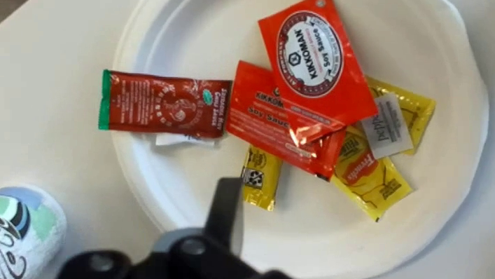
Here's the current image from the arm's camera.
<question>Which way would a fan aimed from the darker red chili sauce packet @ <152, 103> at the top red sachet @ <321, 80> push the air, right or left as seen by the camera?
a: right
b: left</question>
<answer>a</answer>
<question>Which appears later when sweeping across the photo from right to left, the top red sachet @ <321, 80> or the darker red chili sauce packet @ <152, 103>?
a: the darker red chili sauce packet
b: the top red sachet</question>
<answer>a</answer>
